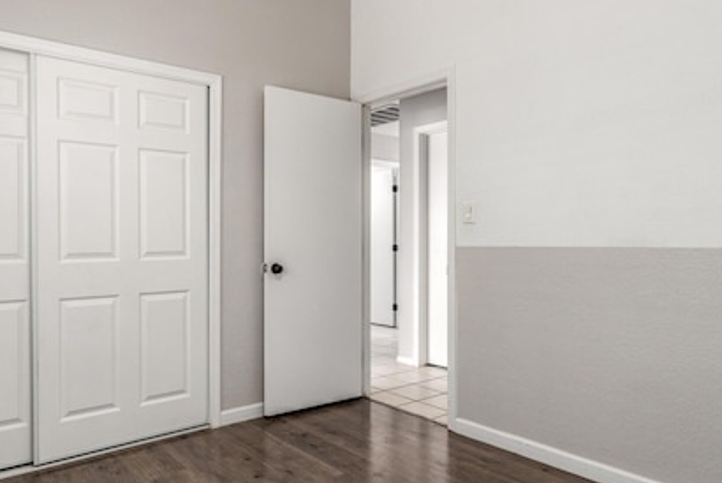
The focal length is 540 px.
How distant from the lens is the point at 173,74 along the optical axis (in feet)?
9.78

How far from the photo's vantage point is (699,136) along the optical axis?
230 cm

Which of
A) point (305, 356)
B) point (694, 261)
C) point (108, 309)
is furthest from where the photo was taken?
point (305, 356)

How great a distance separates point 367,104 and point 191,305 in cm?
185

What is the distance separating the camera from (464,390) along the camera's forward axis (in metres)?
3.15

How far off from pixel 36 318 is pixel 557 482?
2.60 m

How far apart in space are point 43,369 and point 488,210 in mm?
2454

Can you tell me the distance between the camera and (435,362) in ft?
16.3

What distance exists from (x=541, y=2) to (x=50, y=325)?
9.63ft

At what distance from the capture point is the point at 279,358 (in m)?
3.39

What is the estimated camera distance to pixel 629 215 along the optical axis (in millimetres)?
2510

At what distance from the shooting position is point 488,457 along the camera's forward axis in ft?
9.37

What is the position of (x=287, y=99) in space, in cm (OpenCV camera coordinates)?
(-47, -90, 340)

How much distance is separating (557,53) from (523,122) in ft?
1.14

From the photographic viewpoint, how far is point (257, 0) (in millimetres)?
3360

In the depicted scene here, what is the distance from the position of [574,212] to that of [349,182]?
1.54m

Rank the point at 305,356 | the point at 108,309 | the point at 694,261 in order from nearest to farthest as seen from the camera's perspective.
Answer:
the point at 694,261
the point at 108,309
the point at 305,356

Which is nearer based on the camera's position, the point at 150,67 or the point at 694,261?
the point at 694,261

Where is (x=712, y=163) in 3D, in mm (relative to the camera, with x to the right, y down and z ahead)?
(1356, -306, 2274)

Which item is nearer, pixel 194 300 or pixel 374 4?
pixel 194 300

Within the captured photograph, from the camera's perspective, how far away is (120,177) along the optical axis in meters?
2.80

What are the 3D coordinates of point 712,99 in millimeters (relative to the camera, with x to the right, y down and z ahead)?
(1354, -553, 2271)

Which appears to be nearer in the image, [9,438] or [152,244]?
[9,438]
